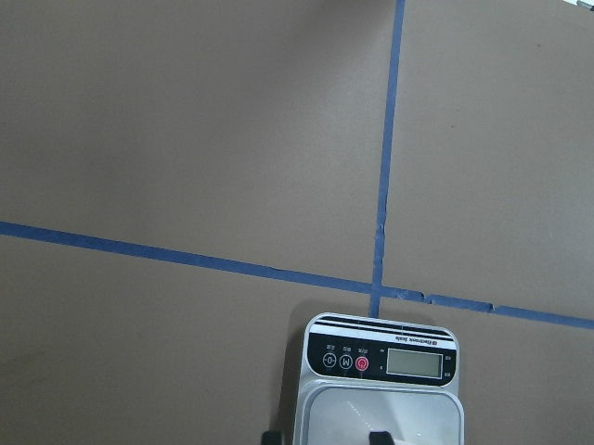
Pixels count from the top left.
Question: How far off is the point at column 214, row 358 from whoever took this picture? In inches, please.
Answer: 14.0 in.

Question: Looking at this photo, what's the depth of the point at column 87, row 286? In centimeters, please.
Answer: 34.1 cm.

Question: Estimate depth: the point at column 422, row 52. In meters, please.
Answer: 0.469 m.

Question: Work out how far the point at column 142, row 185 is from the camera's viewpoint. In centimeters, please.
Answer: 36.6 cm.

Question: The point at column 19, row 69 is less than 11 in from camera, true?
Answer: No.

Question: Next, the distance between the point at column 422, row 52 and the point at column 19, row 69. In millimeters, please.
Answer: 388 mm.

